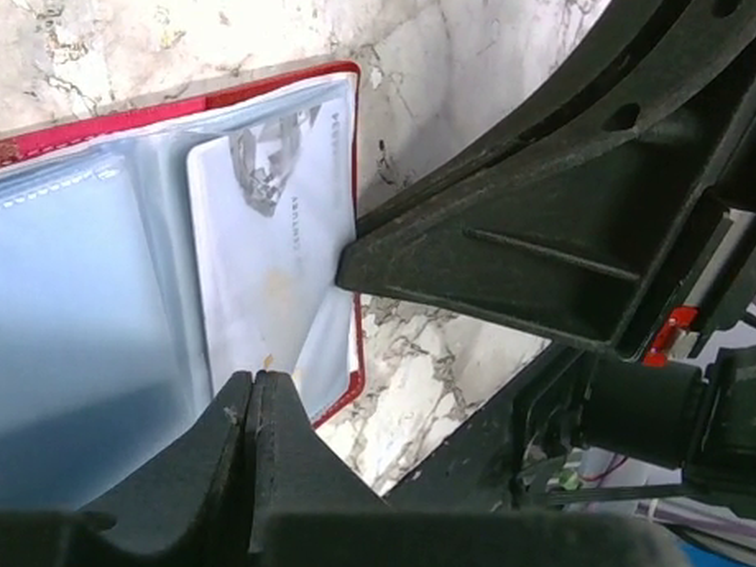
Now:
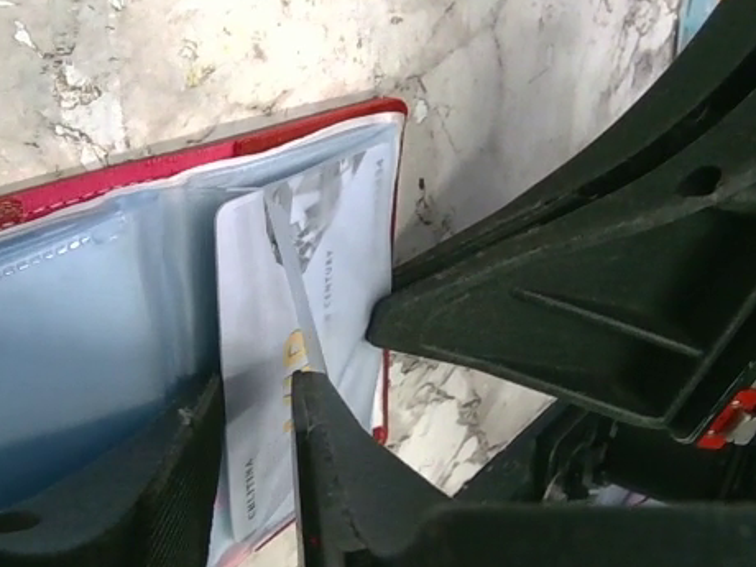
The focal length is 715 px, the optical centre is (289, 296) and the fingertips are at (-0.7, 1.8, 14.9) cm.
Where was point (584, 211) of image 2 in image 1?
[524, 153]
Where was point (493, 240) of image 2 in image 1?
[445, 186]
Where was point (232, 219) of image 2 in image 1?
[201, 162]
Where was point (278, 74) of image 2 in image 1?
[242, 39]
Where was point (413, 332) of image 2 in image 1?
[378, 274]
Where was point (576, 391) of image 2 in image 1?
[529, 321]
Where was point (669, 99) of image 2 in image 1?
[595, 51]
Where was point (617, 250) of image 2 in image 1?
[556, 187]
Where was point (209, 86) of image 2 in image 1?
[181, 48]
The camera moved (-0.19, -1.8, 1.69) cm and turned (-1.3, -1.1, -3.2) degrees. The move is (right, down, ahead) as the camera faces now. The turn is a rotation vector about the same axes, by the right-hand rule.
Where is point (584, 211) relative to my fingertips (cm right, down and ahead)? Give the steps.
Same point in image 1: (524, 153)
Lens distortion: small
With the camera's turn undone = (524, 153) rotated by (1.3, 1.1, 3.2) degrees = (549, 149)
Disparity in y = 149 - 211 = -62 px
Pixels from centre = 149 - 296 = -147 px
Depth = (focal length * move down - pixels from centre * move ahead) / disparity = (715 * (-1.8) - (-147) * 1.69) / (-62) = (-1287 - (-248.43)) / (-62) = -1038.57 / (-62) = 16.8 cm
Right of the camera = (x - centre x) * depth / focal length = (584 - 289) * 16.8 / 715 = 6.9 cm
Down from the camera = (y - centre y) * depth / focal length = (211 - 296) * 16.8 / 715 = -2.0 cm
From the fingertips = (right, down, depth) - fingertips = (6.9, -2.0, 16.8) - (-0.7, 1.8, 14.9) = (7.6, -3.8, 1.9) cm
Between the fingers? no
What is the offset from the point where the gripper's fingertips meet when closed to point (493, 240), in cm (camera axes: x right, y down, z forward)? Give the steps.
Same point in image 1: (445, 186)
Lens distortion: small
With the camera's turn undone = (445, 186) rotated by (1.3, 1.1, 3.2) degrees = (466, 178)
Disparity in y = 178 - 240 = -62 px
Pixels from centre = 178 - 296 = -118 px
Depth = (focal length * move down - pixels from centre * move ahead) / disparity = (715 * (-1.8) - (-118) * 1.69) / (-62) = (-1287 - (-199.42)) / (-62) = -1087.58 / (-62) = 17.5 cm
Right of the camera = (x - centre x) * depth / focal length = (493 - 289) * 17.5 / 715 = 5.0 cm
Down from the camera = (y - centre y) * depth / focal length = (240 - 296) * 17.5 / 715 = -1.4 cm
From the fingertips = (right, down, depth) - fingertips = (5.0, -1.4, 17.5) - (-0.7, 1.8, 14.9) = (5.7, -3.2, 2.6) cm
Between the fingers? no
